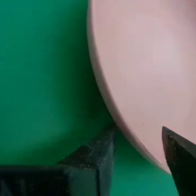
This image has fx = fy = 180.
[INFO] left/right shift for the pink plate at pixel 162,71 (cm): right 3.3
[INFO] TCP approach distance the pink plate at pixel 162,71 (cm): 7.9
